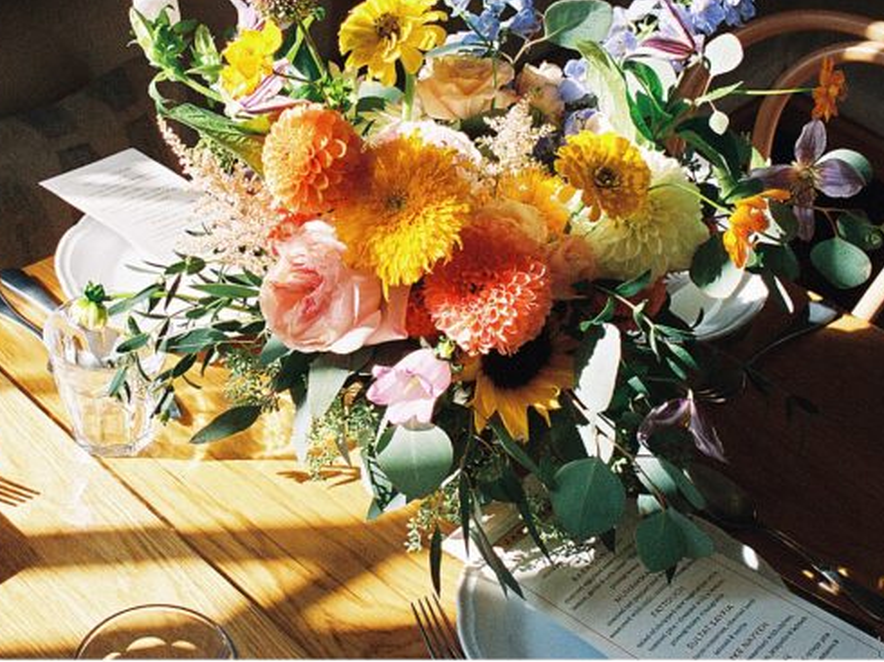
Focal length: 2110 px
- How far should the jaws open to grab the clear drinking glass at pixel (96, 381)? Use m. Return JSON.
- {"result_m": 0.07}
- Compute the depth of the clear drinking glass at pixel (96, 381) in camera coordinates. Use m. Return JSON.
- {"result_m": 1.34}
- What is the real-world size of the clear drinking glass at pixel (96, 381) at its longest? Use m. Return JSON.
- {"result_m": 0.11}
